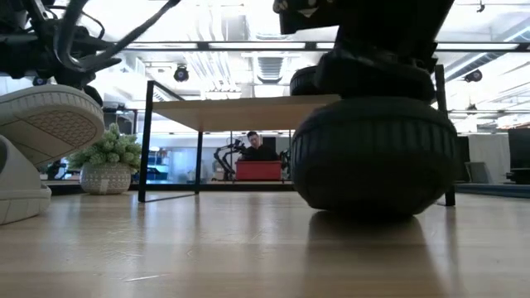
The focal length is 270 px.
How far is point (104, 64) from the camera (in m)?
0.37
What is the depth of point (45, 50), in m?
0.36
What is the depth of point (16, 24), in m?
0.39
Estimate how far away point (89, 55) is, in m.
0.44
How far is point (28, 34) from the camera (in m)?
0.36
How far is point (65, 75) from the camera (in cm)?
36.5
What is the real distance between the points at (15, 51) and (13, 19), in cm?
7.2
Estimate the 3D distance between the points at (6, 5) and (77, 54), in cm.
9.7
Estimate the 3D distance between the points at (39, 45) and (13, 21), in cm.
7.4
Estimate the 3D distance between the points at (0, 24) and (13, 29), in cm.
1.6
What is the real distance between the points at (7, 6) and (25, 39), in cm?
7.8
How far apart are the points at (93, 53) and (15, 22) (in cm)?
9.9
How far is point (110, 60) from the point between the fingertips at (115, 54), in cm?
1.1
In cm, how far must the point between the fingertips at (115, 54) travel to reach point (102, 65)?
2.4
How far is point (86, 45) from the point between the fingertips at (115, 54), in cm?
3.4
